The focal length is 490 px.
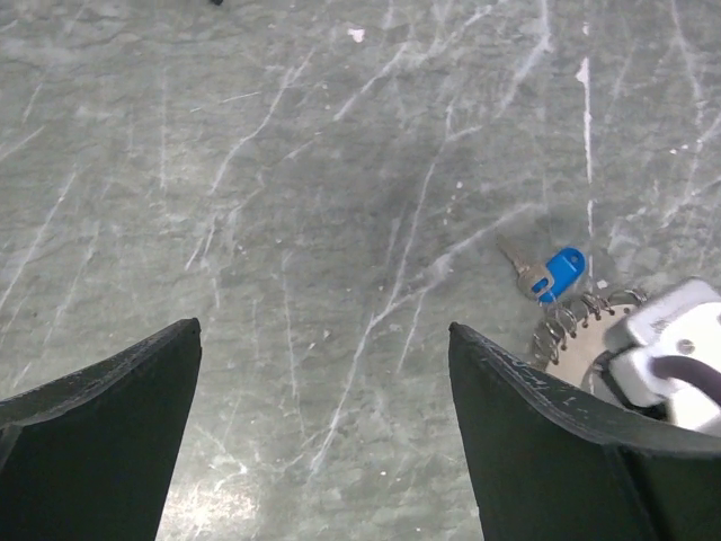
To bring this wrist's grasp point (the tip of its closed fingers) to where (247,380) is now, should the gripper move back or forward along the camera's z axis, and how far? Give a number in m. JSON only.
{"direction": "forward", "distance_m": 0.177}

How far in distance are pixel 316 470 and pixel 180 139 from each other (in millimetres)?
248

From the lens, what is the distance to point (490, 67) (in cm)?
37.3

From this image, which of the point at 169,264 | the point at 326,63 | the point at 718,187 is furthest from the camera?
the point at 718,187

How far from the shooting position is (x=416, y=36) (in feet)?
1.21

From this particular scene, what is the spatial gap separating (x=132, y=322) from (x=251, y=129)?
15.8 centimetres

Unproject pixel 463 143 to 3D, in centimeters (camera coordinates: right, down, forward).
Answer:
(7.6, -9.4, 36.3)

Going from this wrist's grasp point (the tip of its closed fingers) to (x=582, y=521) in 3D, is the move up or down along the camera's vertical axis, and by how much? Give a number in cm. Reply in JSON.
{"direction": "down", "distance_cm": 1.7}

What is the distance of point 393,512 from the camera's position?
32.7 cm

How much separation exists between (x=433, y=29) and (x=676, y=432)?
36.1 centimetres

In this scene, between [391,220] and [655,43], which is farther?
[655,43]

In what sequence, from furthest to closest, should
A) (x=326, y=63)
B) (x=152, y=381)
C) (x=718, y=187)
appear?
(x=718, y=187) > (x=326, y=63) > (x=152, y=381)

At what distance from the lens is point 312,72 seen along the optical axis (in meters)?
0.36

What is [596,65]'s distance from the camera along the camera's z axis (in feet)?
1.26

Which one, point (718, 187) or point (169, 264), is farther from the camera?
point (718, 187)

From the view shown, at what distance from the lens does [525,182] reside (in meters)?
0.36

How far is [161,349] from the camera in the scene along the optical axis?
0.12m

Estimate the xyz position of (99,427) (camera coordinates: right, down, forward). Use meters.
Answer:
(-0.047, 0.029, 0.086)

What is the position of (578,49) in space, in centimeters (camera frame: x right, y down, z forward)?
(17.0, -17.3, 38.3)

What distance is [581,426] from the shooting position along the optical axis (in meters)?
0.07

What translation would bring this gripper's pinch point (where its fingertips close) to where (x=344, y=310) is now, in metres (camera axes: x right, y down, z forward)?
(0.000, 0.009, 0.190)

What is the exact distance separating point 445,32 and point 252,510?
37.0cm

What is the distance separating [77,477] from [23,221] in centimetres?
31.1

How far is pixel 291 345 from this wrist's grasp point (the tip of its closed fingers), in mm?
189

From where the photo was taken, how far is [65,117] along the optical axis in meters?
0.33

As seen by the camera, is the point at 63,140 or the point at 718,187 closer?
the point at 63,140

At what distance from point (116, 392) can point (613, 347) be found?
18.0 cm
